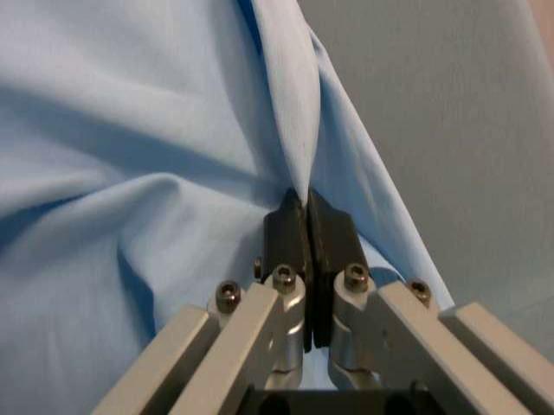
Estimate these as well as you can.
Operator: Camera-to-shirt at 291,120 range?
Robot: about 12.8 centimeters
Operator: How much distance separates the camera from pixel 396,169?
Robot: about 45.8 centimeters
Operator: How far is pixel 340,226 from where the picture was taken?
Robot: about 11.3 centimeters
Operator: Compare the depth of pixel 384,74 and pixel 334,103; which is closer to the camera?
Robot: pixel 334,103
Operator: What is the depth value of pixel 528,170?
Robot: about 42.0 centimeters
